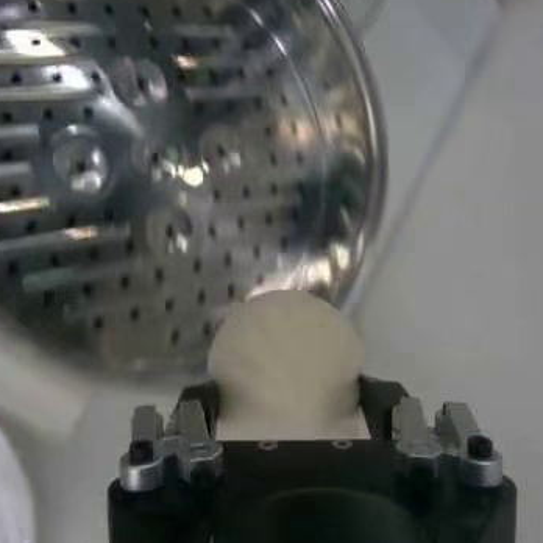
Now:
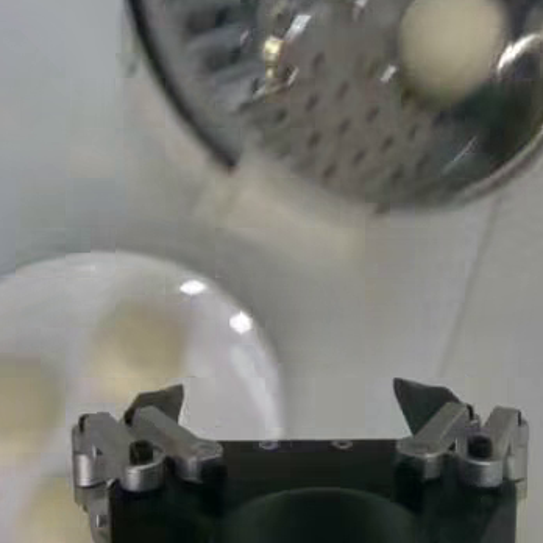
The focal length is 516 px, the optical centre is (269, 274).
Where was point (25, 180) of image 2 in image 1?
out of view
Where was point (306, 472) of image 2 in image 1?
on the gripper
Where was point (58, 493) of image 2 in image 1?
out of view
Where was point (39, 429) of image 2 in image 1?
out of view
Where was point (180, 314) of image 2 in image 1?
out of view
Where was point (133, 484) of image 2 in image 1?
on the gripper
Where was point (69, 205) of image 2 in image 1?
out of view
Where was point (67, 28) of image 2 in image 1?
out of view
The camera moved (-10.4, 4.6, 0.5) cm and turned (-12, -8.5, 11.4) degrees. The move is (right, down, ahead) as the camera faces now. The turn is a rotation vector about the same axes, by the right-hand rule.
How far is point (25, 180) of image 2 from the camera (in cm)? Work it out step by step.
Same point in image 1: out of view, so can't triangulate
Depth ~ 41.7 cm
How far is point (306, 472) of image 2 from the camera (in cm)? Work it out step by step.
Same point in image 1: it moves with the camera, so can't triangulate
Depth ~ 15.3 cm
